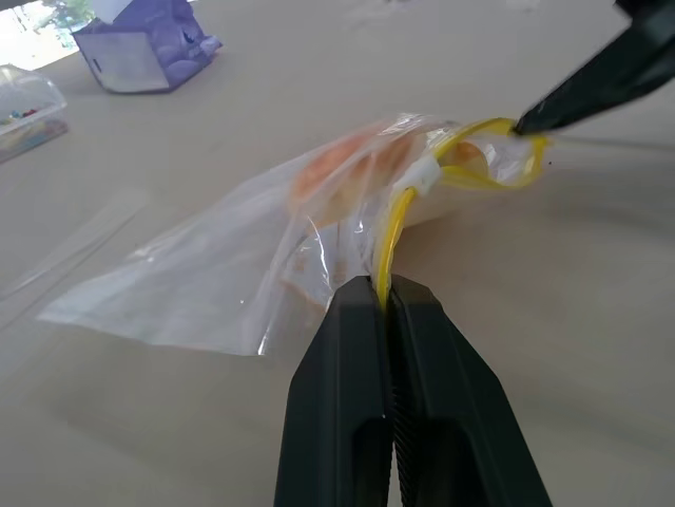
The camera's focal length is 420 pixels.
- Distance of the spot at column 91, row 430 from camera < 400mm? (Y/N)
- Y
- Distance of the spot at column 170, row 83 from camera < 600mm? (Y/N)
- Y
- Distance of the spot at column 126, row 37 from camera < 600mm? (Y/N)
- Y
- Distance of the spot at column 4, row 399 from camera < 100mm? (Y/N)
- N
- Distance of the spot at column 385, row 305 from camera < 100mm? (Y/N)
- Y
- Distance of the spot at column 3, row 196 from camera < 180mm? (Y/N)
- N
